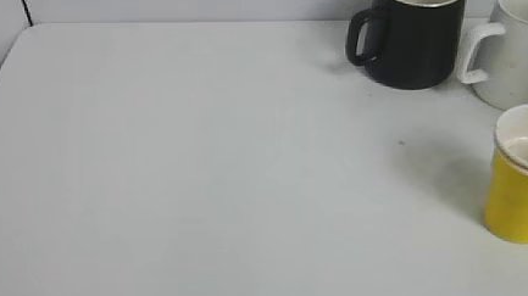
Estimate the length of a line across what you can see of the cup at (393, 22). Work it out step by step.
Physical span ≈ 10.1 cm
Endpoints: (354, 16), (458, 33)
Span in the image = √((458 - 354)² + (33 - 16)²) = 105 px
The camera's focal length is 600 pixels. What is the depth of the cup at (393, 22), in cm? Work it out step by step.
Distance from the camera = focal length × physical span / span in the image = 600 × 10.1 / 105 = 57.7 cm
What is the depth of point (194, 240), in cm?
45.6
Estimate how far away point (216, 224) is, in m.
0.466
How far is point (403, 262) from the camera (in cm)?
44.0
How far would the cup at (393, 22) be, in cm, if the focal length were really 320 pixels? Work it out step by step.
Distance from the camera = focal length × physical span / span in the image = 320 × 10.1 / 105 = 30.8 cm
